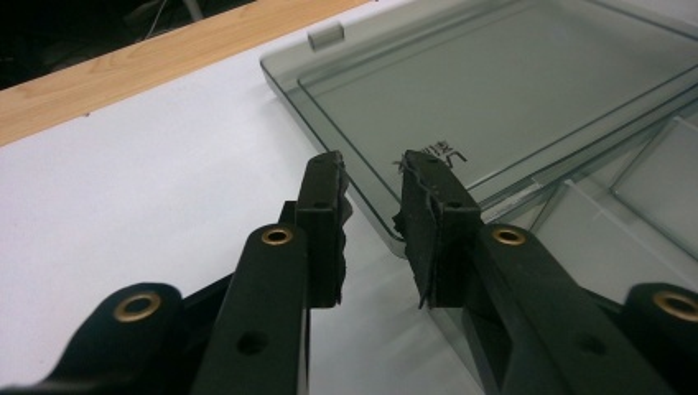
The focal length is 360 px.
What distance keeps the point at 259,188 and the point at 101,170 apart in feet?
0.283

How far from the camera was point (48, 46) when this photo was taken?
140.4 centimetres

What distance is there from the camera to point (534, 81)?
18.3cm

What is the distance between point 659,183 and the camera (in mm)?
128

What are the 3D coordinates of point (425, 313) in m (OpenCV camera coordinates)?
(0.028, 0.042, 0.127)

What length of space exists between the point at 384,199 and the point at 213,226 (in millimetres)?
78

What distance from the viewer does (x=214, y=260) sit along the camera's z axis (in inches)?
5.73

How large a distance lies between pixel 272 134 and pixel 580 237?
0.465 ft

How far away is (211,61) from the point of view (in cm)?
26.1

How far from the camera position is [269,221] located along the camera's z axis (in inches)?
6.09

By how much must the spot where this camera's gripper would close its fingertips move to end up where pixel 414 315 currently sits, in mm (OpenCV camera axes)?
(13, 36, 15)

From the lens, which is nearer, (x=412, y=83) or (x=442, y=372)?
(x=442, y=372)

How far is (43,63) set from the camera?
1442 millimetres

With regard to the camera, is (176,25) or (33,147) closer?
(33,147)

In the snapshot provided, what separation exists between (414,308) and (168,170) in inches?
5.25

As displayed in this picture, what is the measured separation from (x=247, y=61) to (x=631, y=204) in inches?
8.41

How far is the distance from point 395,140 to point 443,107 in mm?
34

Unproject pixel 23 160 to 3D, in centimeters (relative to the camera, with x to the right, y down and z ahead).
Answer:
(-17.2, -1.9, 18.8)

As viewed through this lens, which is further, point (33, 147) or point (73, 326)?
point (33, 147)

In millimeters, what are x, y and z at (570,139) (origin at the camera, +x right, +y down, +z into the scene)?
(95, -25, 151)

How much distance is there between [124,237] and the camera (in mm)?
155

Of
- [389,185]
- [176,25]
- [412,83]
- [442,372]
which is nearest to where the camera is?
[442,372]

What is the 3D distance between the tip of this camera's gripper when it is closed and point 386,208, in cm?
1.4

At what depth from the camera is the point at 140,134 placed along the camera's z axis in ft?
0.635

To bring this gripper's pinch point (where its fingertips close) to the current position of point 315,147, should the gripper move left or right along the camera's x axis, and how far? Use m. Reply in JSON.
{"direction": "left", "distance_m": 0.026}

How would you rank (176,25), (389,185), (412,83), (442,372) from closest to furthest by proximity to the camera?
(442,372)
(389,185)
(412,83)
(176,25)

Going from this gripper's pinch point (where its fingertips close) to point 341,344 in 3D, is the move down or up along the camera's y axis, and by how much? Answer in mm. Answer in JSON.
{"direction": "down", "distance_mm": 45}
